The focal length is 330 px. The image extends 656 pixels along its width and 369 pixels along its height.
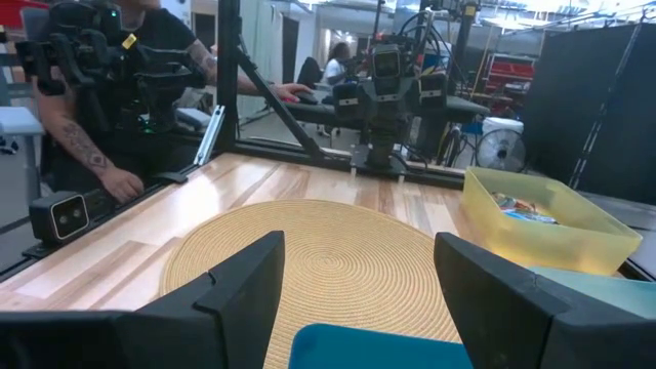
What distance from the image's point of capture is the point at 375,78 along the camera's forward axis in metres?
0.582

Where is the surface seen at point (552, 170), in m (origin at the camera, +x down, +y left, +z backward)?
(-0.168, -2.484, -3.663)

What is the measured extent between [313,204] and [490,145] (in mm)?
3886

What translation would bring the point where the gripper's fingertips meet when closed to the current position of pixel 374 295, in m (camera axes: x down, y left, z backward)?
(0.103, -0.038, -0.255)

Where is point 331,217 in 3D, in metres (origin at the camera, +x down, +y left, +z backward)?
(0.051, -0.002, -0.527)

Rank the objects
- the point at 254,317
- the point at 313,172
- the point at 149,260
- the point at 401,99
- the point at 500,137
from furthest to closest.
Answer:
1. the point at 500,137
2. the point at 313,172
3. the point at 401,99
4. the point at 149,260
5. the point at 254,317

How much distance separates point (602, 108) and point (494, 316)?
4.143 m

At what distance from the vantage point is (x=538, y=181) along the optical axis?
27.75 inches

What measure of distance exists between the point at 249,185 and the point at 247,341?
0.567 metres

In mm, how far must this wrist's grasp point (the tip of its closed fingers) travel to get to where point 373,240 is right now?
378

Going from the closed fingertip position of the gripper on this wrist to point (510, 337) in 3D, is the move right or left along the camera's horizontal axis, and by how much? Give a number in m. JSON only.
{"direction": "right", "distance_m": 0.027}

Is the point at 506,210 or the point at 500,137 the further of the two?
the point at 500,137

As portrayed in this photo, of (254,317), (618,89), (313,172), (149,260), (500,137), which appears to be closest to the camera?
(254,317)

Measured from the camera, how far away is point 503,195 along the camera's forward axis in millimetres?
693

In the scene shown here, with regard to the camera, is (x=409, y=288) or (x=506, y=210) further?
(x=506, y=210)

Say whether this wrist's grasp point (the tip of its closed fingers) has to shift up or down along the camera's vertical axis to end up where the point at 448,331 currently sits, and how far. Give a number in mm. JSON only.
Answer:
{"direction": "down", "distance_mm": 126}

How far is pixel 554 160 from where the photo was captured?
366.8cm

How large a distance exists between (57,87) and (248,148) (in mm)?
382

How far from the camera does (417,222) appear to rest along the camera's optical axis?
1.840 ft

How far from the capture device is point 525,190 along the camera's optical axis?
0.709 meters

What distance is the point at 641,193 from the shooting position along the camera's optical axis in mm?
3344

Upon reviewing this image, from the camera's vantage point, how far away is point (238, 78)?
75.8 cm

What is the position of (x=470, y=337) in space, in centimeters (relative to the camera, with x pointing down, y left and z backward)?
(3.9, -3.6, -8.3)

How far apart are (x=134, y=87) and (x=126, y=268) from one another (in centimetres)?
59.2

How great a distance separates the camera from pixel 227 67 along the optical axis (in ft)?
2.385

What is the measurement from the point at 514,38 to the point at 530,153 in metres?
1.410

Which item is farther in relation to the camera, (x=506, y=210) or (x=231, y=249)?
(x=506, y=210)
